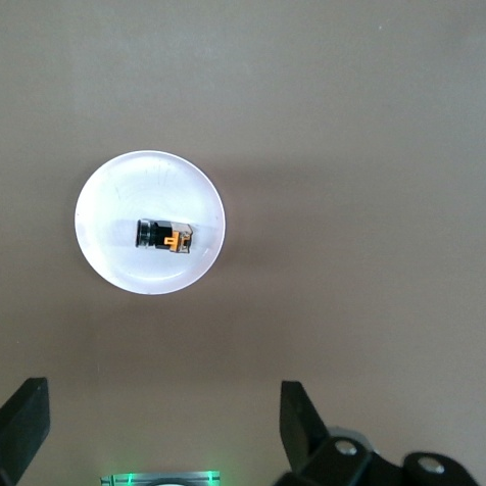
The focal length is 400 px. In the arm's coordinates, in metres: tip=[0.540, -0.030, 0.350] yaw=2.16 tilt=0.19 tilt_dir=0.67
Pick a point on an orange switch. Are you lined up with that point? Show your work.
Orange switch: at (164, 236)
Going straight down, the gripper lands at: (178, 210)
Error right in the image ≈ -0.015 m
Error up in the image ≈ -0.025 m
Image right, in the arm's axes = (cos(yaw), sin(yaw)) = (cos(2.16), sin(2.16)) = (-0.556, 0.831)
Image up, in the arm's axes = (-sin(yaw), cos(yaw)) = (-0.831, -0.556)
Move = error right · image right + error up · image up = -0.015 · (-0.556, 0.831) + (-0.025) · (-0.831, -0.556) = (0.029, 0.001) m
Target = tip + move = (0.540, -0.030) + (0.029, 0.001) = (0.569, -0.029) m
Distance to move = √(0.029² + 0.001²) = 0.029 m
Lined up (within 0.02 m)? 0.029 ≥ 0.02, so no
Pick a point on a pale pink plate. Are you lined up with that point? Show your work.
Pale pink plate: at (122, 195)
Going straight down, the gripper lands at: (178, 210)
Error right in the image ≈ -0.069 m
Error up in the image ≈ 0.019 m
Image right, in the arm's axes = (cos(yaw), sin(yaw)) = (cos(2.16), sin(2.16)) = (-0.556, 0.831)
Image up, in the arm's axes = (-sin(yaw), cos(yaw)) = (-0.831, -0.556)
Move = error right · image right + error up · image up = -0.069 · (-0.556, 0.831) + 0.019 · (-0.831, -0.556) = (0.023, -0.068) m
Target = tip + move = (0.540, -0.030) + (0.023, -0.068) = (0.563, -0.098) m
Distance to move = √(0.023² + (-0.068)²) = 0.072 m
Lined up (within 0.02 m)? 0.072 ≥ 0.02, so no
